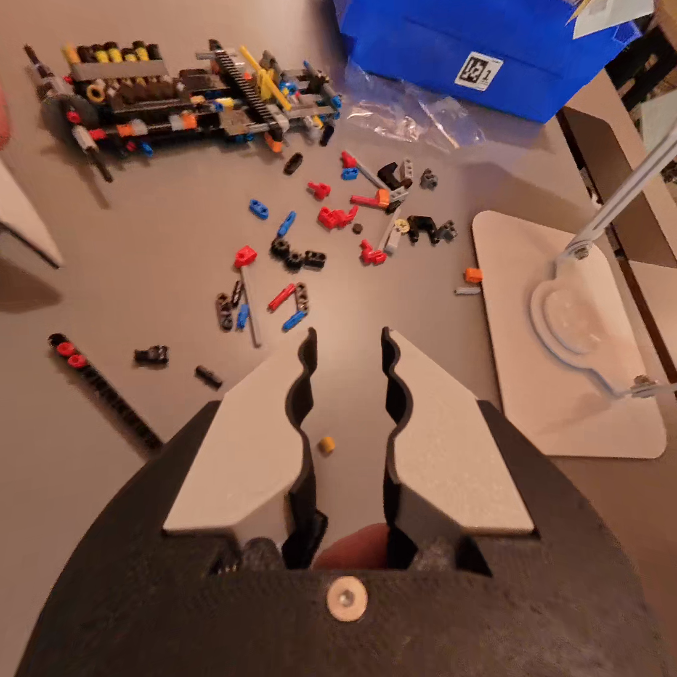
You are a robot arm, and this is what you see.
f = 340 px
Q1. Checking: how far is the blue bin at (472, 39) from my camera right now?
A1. Close to 34.3 centimetres.

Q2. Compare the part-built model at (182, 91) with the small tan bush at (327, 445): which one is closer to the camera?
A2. Pretty sure it's the small tan bush.

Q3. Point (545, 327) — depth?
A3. Somewhere near 27.8 centimetres.

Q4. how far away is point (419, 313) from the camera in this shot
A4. About 25.8 centimetres.

